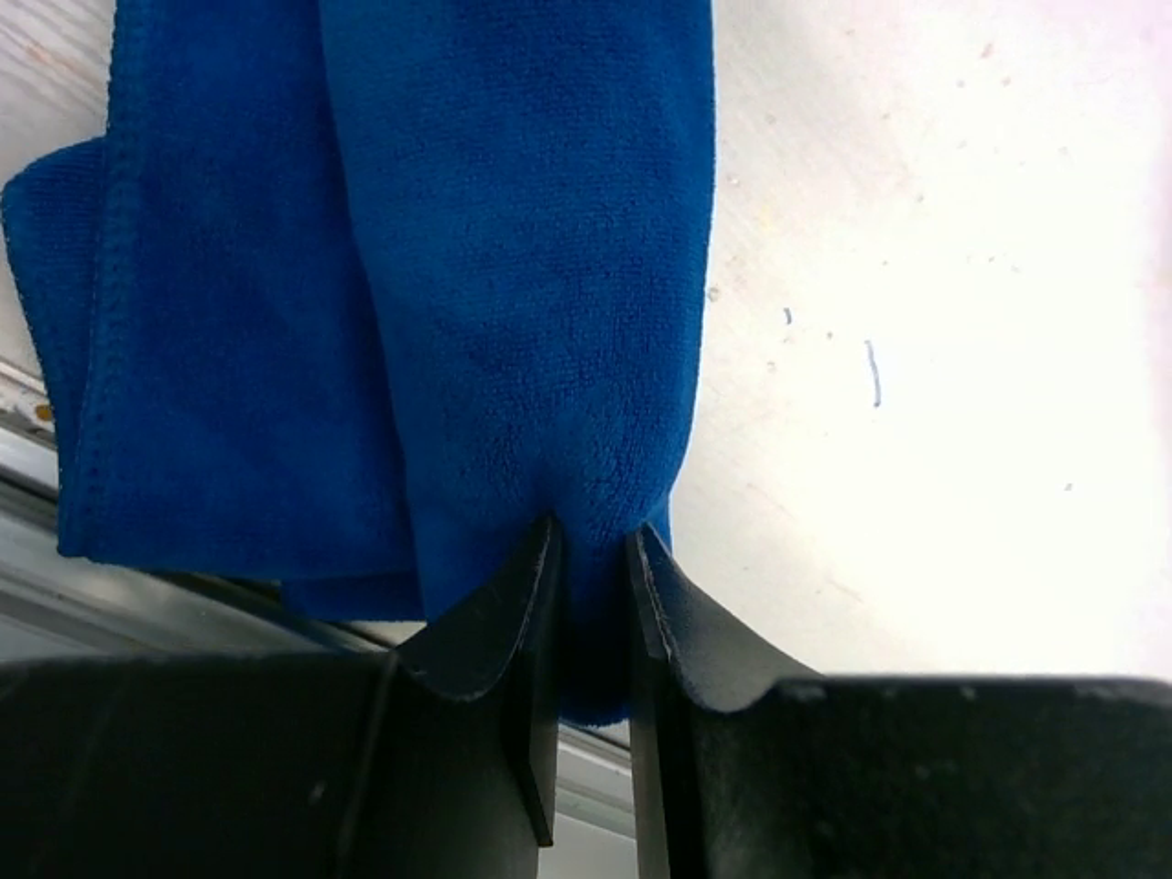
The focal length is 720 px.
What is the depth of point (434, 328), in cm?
13.9
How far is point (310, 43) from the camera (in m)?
0.149
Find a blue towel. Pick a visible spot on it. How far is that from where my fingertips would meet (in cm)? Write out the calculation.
Where the fingertips would meet: at (593, 537), depth: about 14.9 cm
Blue towel: at (433, 209), depth: about 13.6 cm
Forward = object depth - fingertip depth = 13.6 - 14.9 = -1.3 cm
Right of the fingertips: about -3.0 cm
Down from the fingertips: about -6.4 cm
Straight-line distance = sqrt(forward^2 + right^2 + down^2) = sqrt((-1.3)^2 + (-3.0)^2 + (-6.4)^2) = 7.2 cm
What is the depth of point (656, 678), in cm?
7.5
